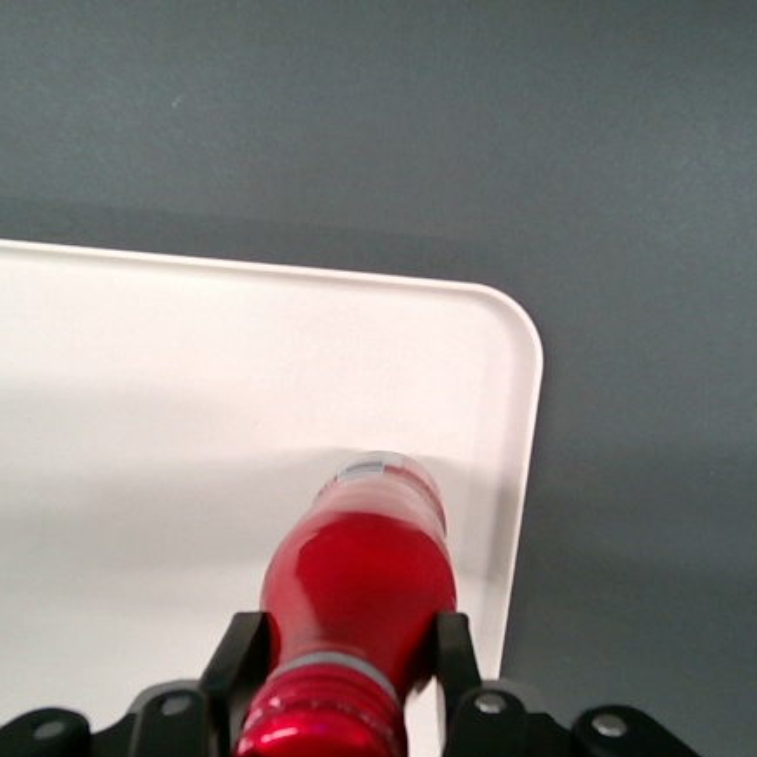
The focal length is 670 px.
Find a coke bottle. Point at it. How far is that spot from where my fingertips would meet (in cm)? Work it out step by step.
Where the fingertips would meet: at (341, 649), depth ≈ 15.5 cm
Coke bottle: at (354, 575), depth ≈ 15.5 cm
Forward = object depth - fingertip depth = 15.5 - 15.5 = 0.0 cm
Right of the fingertips ≈ 0.3 cm
Down from the fingertips ≈ -1.7 cm
Straight-line distance = √(forward² + right² + down²) = √(0.0² + 0.3² + (-1.7)²) = 1.7 cm
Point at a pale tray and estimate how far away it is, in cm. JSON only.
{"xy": [79, 453], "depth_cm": 32.4}
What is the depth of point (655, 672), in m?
0.34
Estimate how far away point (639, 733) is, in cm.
9.6
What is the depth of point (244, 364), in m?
0.31
